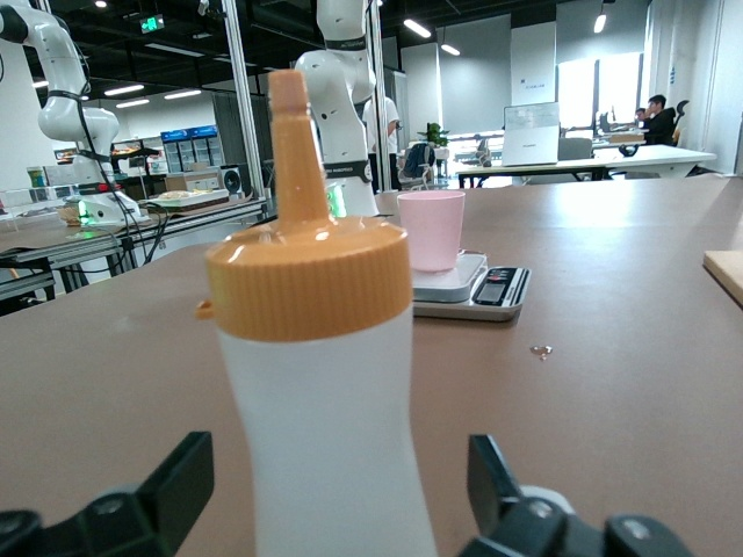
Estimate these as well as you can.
<question>Which is closer to the end-of-arm tool, the bottle at (310, 287) or the pink cup at (432, 215)?</question>
<answer>bottle</answer>
